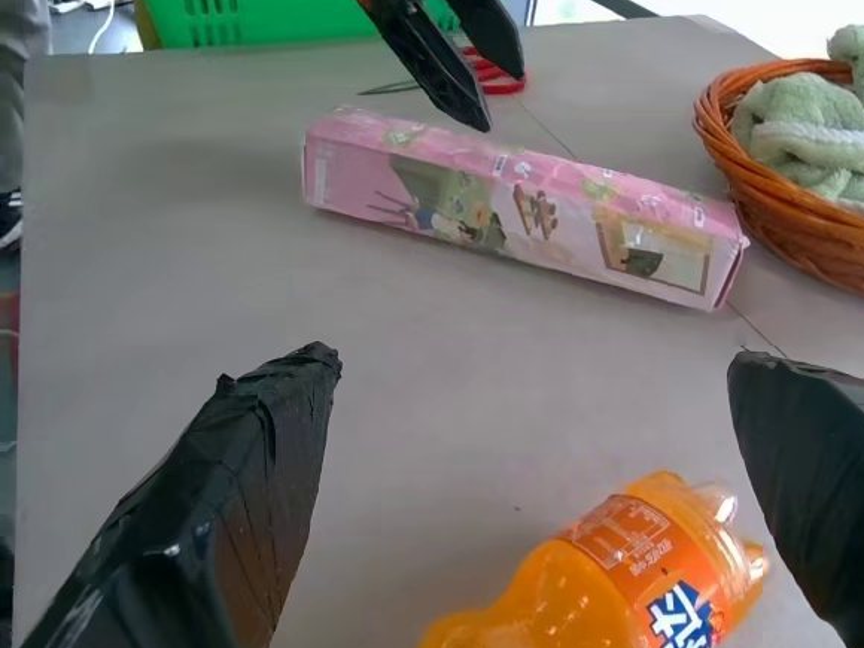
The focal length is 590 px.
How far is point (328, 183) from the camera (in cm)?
37.0
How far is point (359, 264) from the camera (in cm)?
36.0
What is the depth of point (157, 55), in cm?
52.5
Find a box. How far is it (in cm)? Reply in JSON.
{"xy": [623, 231], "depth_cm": 33.2}
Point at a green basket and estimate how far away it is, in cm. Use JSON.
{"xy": [203, 5], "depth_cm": 52.8}
